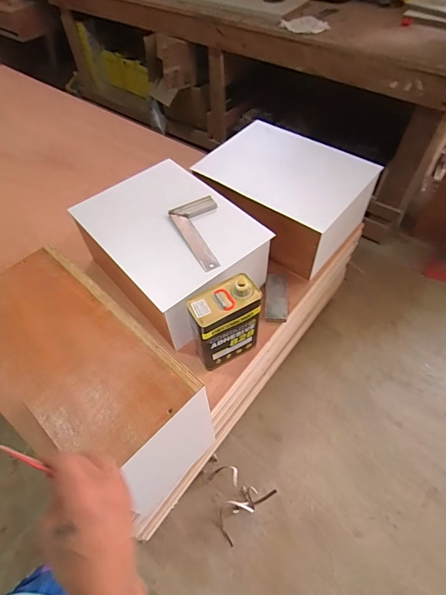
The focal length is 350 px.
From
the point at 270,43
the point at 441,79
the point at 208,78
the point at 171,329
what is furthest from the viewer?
the point at 208,78

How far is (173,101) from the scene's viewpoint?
1977mm

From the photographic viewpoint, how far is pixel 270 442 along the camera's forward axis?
127.2 cm

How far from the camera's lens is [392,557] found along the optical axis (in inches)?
42.33

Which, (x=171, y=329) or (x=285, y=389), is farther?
(x=285, y=389)

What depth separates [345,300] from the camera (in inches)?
61.02

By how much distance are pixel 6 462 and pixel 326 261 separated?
133.3cm

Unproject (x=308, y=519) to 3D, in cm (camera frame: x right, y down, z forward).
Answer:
(27.3, 70.8, 113.1)

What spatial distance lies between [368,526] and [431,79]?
1463 mm

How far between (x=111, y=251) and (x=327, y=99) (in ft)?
4.08

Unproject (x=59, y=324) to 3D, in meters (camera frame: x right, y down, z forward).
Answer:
(-0.306, 0.050, 0.660)

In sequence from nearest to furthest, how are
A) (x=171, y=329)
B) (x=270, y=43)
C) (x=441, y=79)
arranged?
(x=171, y=329)
(x=441, y=79)
(x=270, y=43)

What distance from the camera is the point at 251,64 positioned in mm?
1597

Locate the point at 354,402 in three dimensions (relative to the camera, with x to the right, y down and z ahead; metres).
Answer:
(0.497, 0.396, 1.335)

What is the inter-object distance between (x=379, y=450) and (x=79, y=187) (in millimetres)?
1537

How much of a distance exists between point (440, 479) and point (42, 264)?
138.7cm

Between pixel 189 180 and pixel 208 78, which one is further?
pixel 208 78

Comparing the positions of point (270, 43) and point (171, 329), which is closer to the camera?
point (171, 329)

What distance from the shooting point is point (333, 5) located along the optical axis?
1.40m

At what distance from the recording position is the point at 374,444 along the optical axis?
1256 millimetres

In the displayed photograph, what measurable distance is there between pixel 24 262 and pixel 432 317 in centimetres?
157.8

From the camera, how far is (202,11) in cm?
147.7

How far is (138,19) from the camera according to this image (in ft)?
5.63
